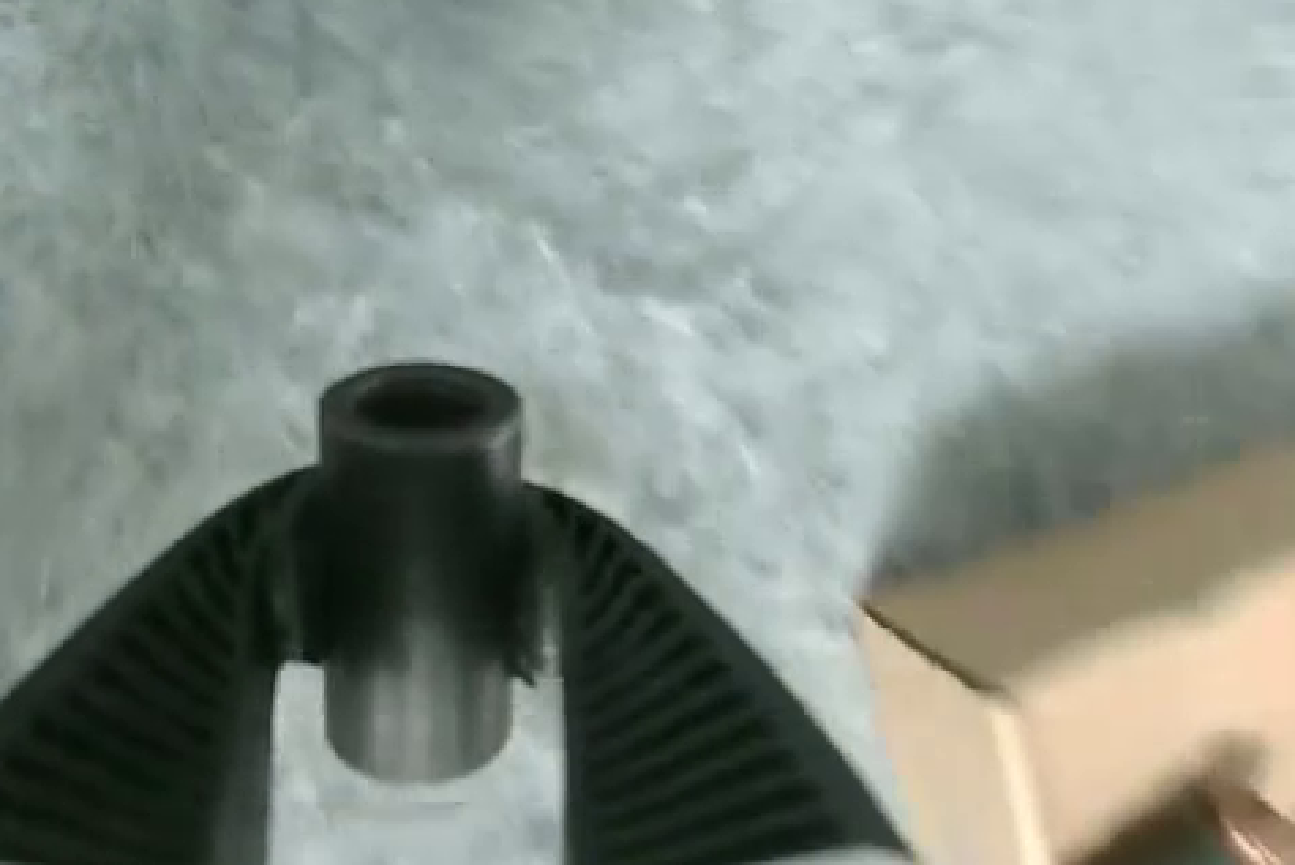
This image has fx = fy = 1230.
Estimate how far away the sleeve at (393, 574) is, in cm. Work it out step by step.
Physical size ≈ 2.5 cm
Endpoints: (284, 574), (549, 574)
Size in the image = 549 - 284 = 265 px
Depth = focal length × physical size / size in the image = 1230 × 2.5 / 265 = 11.6 cm
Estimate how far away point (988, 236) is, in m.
0.257
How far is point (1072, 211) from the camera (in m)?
0.261
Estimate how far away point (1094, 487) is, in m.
0.269
